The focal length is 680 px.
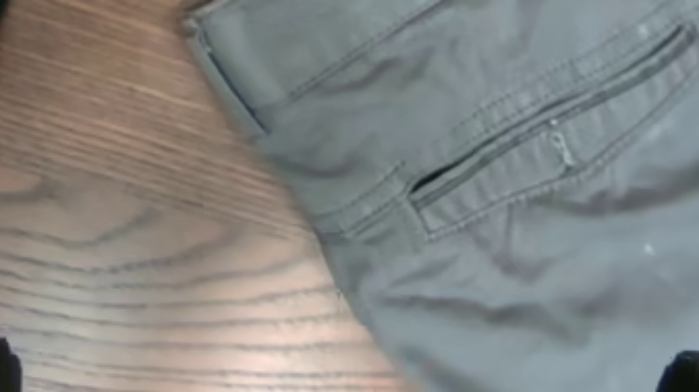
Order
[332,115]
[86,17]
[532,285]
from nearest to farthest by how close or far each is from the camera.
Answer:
[86,17], [332,115], [532,285]

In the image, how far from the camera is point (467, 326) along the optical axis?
29.1cm

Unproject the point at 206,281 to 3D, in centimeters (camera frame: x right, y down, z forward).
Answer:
(-5.6, 3.2, 26.5)

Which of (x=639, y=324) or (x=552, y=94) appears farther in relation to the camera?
(x=639, y=324)

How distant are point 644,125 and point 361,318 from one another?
5.49 inches

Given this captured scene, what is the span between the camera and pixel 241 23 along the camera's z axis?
0.772 ft

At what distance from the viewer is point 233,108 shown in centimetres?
24.5

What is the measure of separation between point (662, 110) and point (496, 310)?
107mm

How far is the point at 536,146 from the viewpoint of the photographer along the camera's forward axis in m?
0.269

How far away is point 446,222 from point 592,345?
93mm

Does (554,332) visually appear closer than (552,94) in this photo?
No

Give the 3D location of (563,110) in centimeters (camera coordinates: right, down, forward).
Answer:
(8.5, -3.4, 26.6)

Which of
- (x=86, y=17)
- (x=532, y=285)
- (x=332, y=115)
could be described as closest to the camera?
(x=86, y=17)

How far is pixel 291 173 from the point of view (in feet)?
0.841

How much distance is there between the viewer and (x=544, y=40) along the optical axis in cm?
25.5

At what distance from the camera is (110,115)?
0.238m

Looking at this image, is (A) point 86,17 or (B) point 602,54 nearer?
(A) point 86,17

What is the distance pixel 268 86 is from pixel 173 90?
0.034 m

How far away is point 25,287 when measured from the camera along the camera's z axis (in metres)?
0.254

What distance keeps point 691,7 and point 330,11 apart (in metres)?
0.144

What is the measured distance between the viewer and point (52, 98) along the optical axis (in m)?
0.233

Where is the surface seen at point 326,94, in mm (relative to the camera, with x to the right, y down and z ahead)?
(-9, -38, 248)

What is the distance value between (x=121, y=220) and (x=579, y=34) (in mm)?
188
